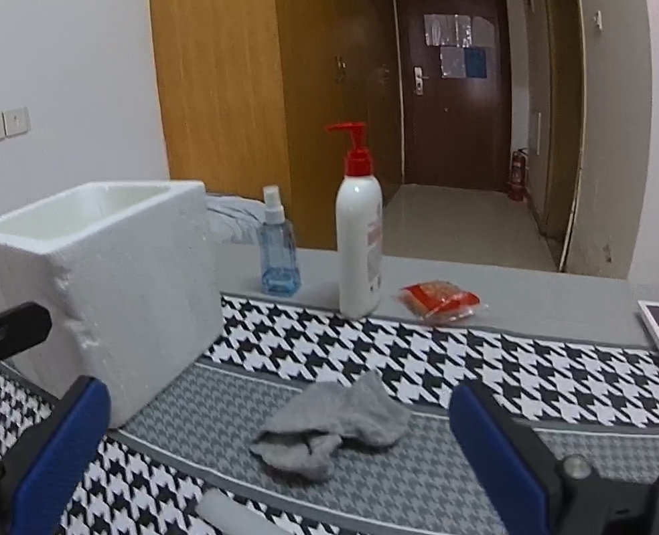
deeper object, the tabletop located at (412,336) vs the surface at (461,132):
surface at (461,132)
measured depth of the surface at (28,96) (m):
0.958
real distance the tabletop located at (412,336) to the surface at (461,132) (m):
3.584
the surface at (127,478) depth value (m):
0.240
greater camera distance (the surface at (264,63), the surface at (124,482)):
surface at (264,63)
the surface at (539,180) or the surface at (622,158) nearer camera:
surface at (622,158)
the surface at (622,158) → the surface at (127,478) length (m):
1.641
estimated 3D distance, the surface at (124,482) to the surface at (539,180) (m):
3.198
